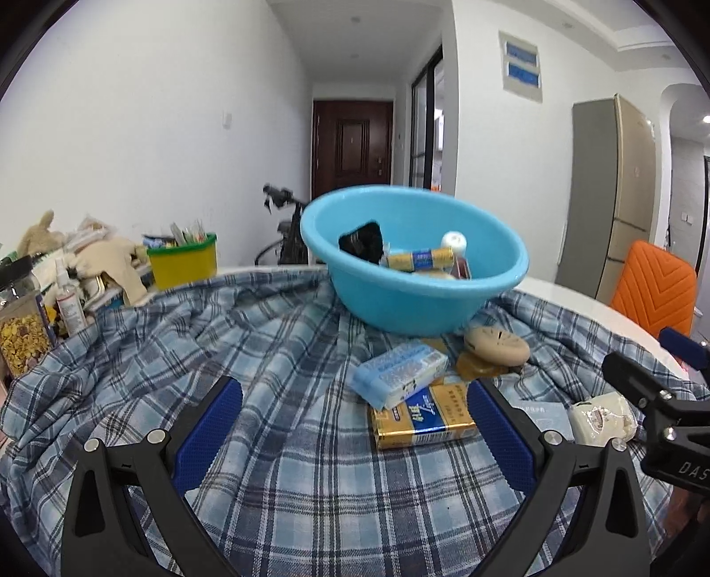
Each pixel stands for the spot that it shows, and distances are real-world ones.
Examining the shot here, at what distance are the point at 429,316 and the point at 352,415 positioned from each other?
5.49 inches

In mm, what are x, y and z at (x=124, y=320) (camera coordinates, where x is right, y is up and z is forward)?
(-322, -28, 278)

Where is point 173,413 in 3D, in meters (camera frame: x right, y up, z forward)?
(-0.153, -0.096, 0.179)

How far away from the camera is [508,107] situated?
1183mm

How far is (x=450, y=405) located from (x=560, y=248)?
2.044m

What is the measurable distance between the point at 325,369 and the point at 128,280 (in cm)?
42.6

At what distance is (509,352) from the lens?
0.798 ft

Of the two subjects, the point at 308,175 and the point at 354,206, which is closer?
the point at 354,206

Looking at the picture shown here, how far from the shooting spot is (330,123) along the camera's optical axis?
3476mm

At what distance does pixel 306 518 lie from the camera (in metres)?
0.132

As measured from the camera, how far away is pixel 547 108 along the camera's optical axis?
113.6 centimetres

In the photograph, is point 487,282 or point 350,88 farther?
point 350,88

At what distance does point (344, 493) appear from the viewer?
15.0 centimetres

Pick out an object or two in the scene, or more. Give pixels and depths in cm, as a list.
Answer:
- gold carton [422,417]: 19.3 cm

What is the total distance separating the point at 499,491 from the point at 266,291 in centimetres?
39.6

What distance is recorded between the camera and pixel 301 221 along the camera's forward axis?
322 mm

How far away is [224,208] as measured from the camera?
1.233 m

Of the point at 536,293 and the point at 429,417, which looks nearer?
the point at 429,417
